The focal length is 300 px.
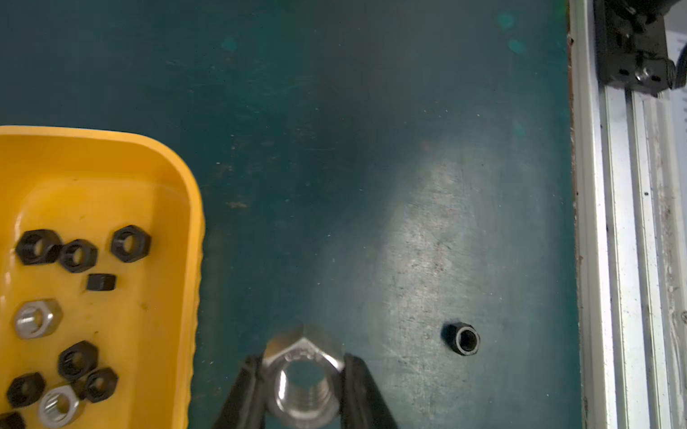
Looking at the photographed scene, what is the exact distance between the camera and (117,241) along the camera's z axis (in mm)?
205

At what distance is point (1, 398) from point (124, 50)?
0.261m

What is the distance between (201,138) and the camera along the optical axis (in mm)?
240

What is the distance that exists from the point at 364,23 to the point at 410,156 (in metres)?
0.130

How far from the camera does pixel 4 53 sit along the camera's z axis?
0.212 meters

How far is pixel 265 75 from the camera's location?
261 millimetres

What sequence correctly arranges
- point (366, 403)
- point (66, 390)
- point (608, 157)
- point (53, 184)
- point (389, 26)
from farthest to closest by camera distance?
1. point (608, 157)
2. point (389, 26)
3. point (53, 184)
4. point (66, 390)
5. point (366, 403)

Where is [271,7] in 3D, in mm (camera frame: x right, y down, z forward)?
(-68, -183, 272)

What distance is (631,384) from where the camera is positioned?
29.5 centimetres

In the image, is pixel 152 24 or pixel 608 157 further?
pixel 608 157

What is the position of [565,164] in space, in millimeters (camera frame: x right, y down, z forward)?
(207, -45, 316)

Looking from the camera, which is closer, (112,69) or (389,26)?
(112,69)

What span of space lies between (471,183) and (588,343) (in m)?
0.160

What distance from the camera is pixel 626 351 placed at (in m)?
0.299

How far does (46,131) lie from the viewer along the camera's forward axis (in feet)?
0.522

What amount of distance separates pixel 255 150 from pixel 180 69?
95 millimetres

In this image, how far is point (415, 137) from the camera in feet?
0.934
